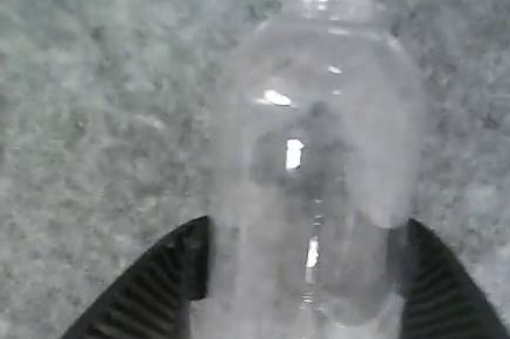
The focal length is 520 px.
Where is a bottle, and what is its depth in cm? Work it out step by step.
Position in the image: (318, 133)
Edges: (215, 176), (412, 192)
Span in the image = sqrt((412 - 215)^2 + (192 - 176)^2) = 198 px
Real span: about 4.8 cm
Depth = focal length * real span / span in the image = 520 * 4.8 / 198 = 12.6 cm
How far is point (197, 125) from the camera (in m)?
0.12
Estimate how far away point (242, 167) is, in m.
0.12
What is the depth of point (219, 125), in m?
0.12
